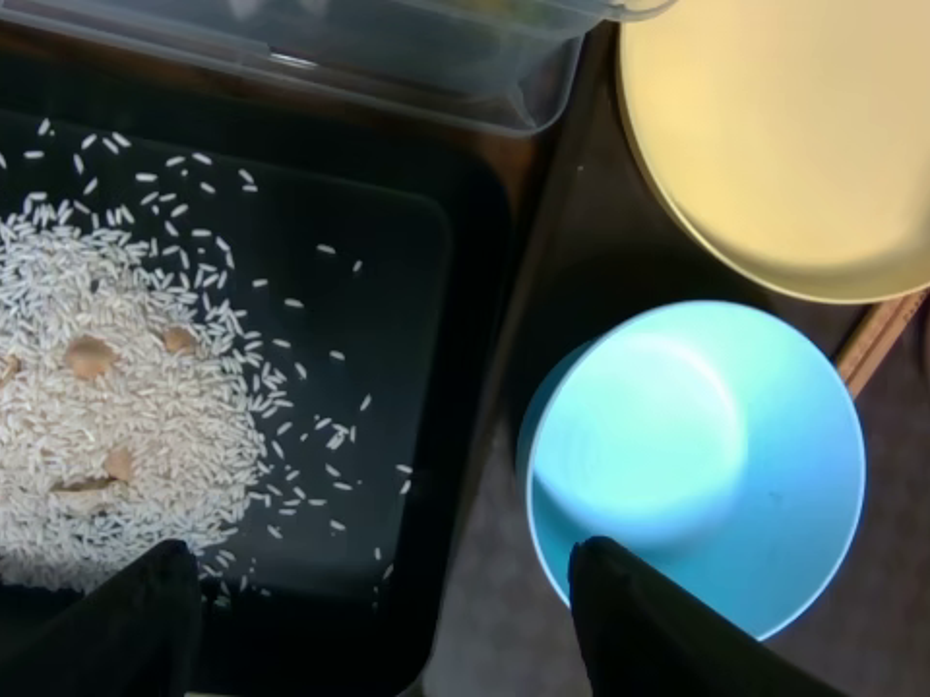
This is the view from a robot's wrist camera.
The black tray at pixel x=372, y=194 within 70 millimetres of the fingers' ends? Write 1 for yes and 0 for no.

0

How far do I shift left or right to line up with the light blue bowl at pixel x=692, y=457 (mm)?

I'd say 127 millimetres to the right.

How far ahead along the tool axis is the light blue bowl at pixel x=692, y=457 from the TCP (mm)?

Looks like 139 millimetres.

